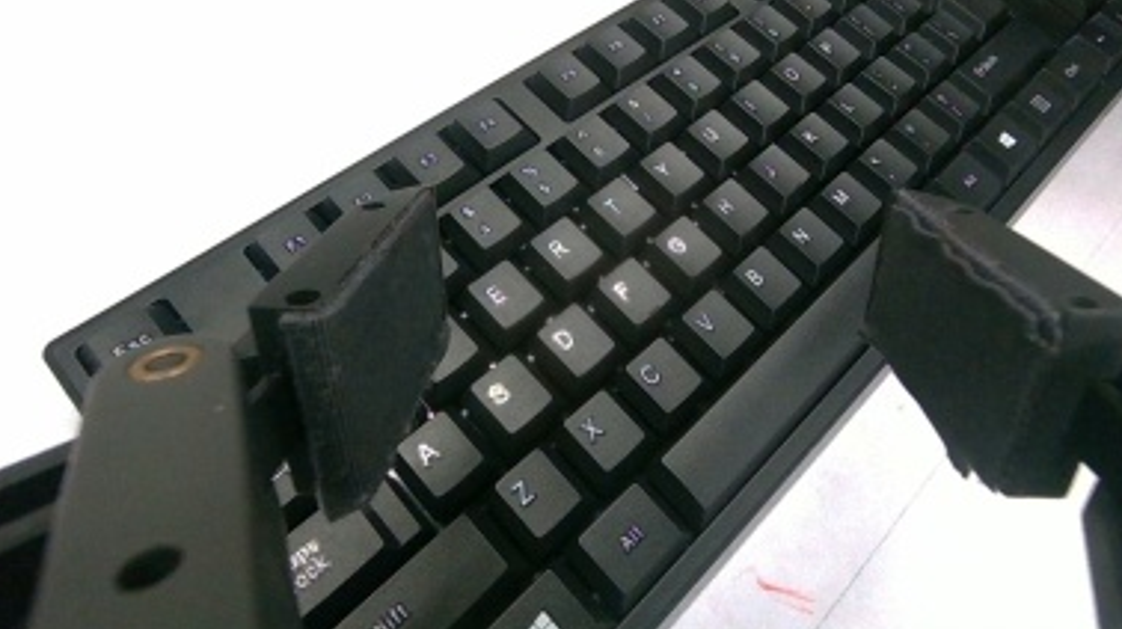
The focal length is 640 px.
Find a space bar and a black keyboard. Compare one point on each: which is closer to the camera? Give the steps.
Space bar: pixel (725, 446), depth ≈ 14.1 cm
Black keyboard: pixel (663, 176), depth ≈ 17.1 cm
Comparison: 14.1 < 17.1
Closer to the camera: space bar
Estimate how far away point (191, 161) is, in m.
0.18
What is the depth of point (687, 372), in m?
0.15
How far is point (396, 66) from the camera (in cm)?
20.1
